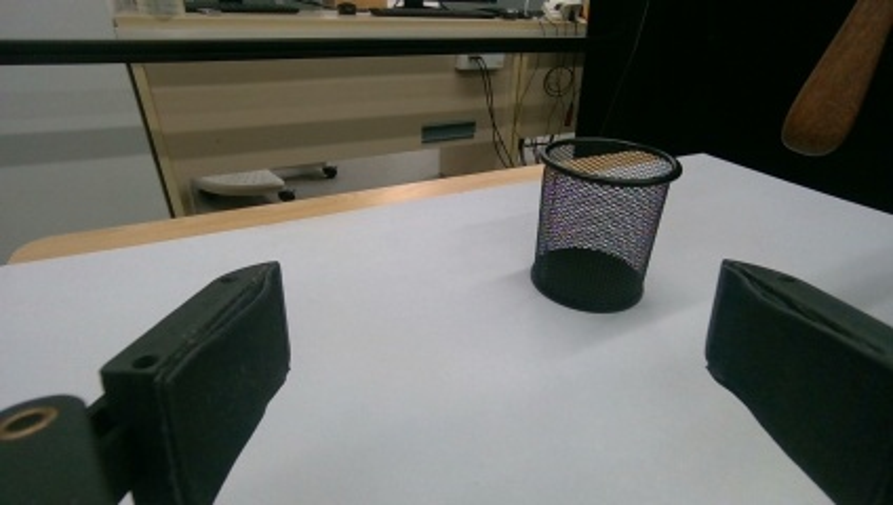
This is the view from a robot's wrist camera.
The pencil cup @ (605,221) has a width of 8 cm.
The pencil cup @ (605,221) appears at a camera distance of 28 cm.
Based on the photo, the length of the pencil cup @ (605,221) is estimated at 12 cm.
